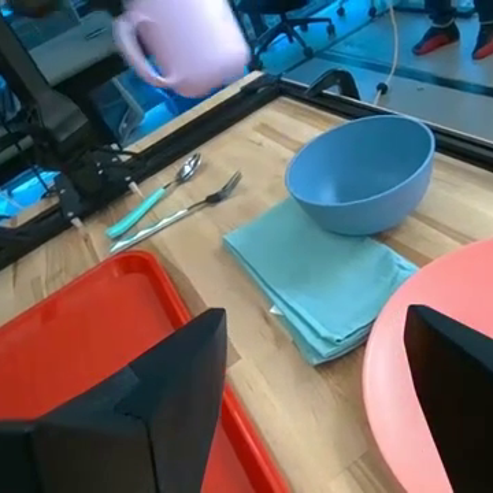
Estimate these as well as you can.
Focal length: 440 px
Which side of the image is free of the tray at x=111, y=314, left or right? right
Which direction, left or right, in the camera's frame, would you tell someone to slide the pink mug at x=206, y=66 so it sits level with the gripper side to side? right
